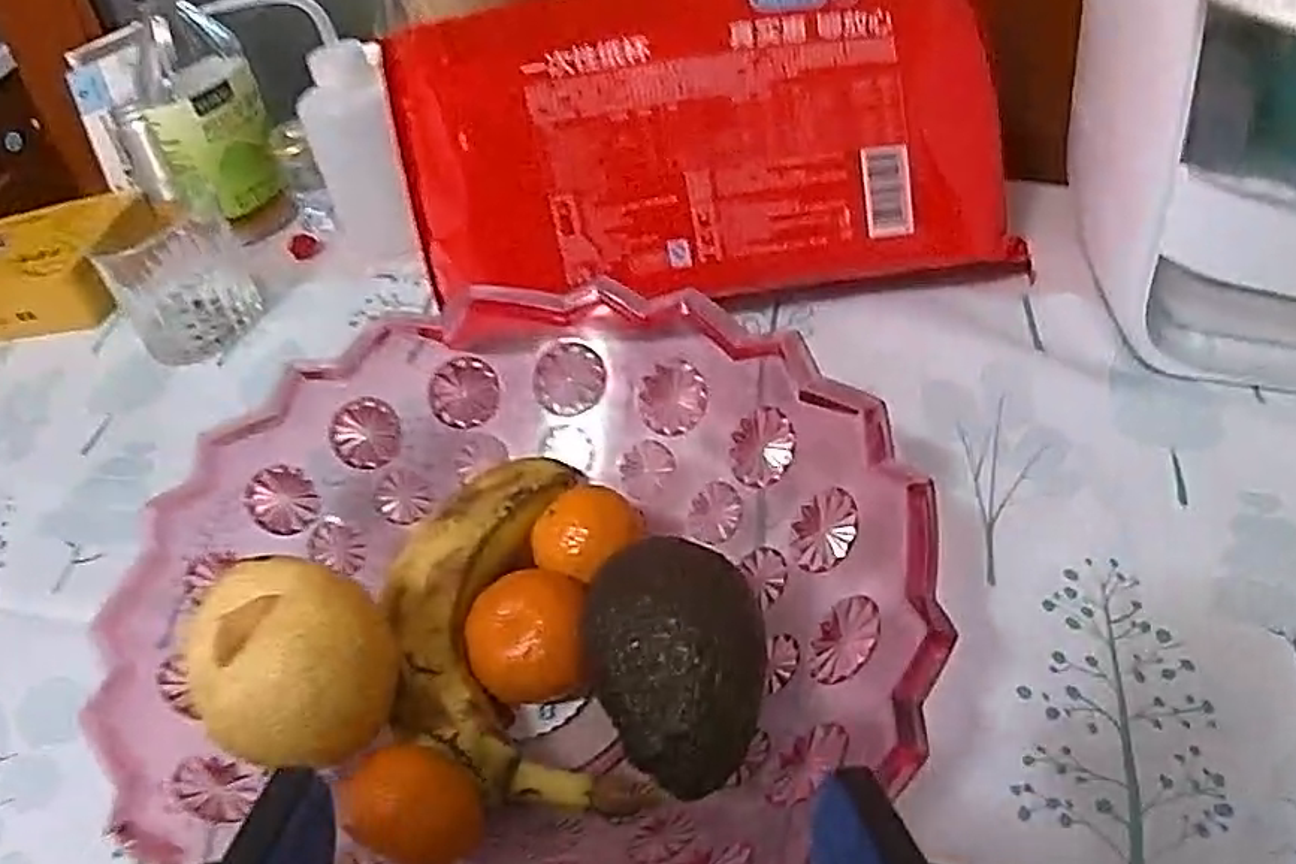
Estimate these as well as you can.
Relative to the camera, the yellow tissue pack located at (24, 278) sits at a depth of 525 mm.
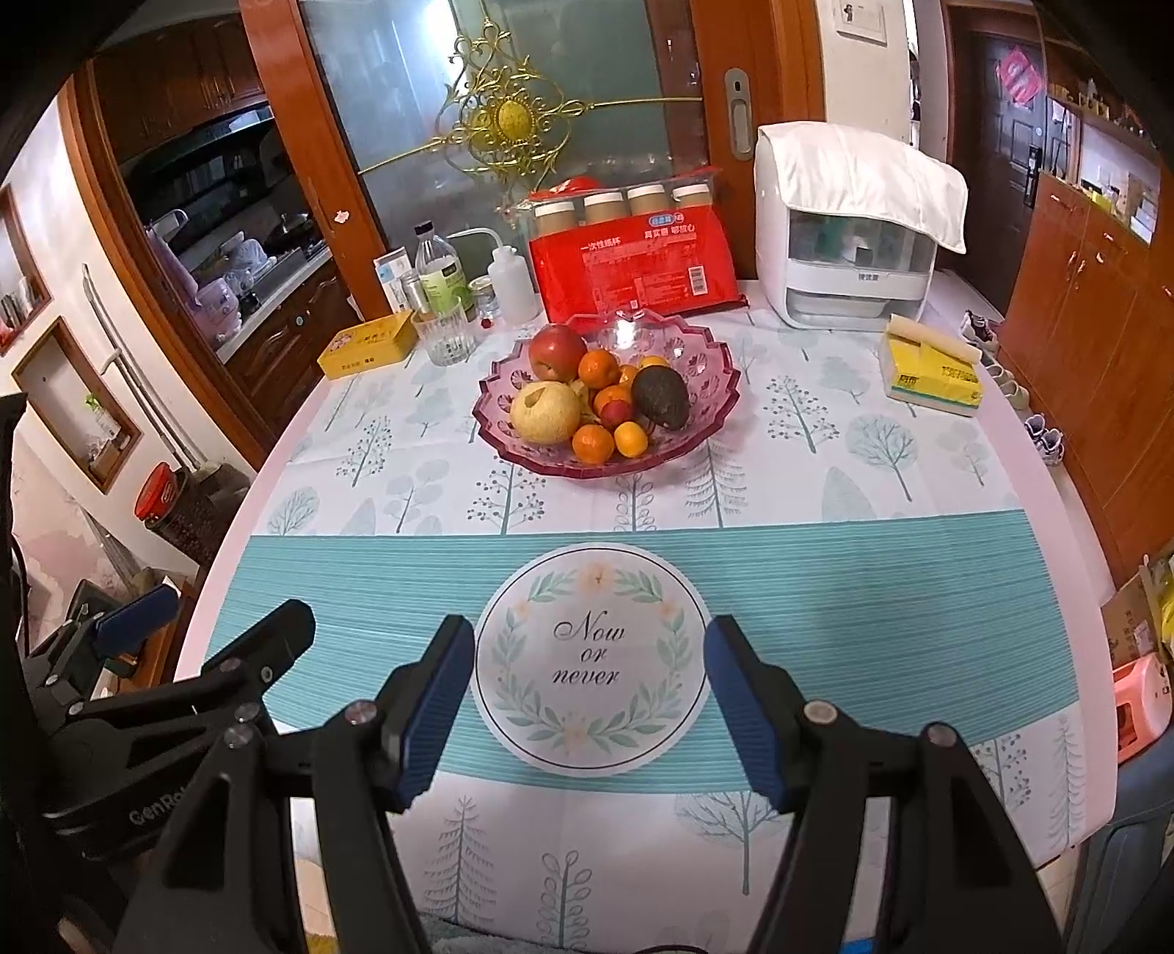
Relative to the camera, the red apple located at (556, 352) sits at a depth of 473 mm.
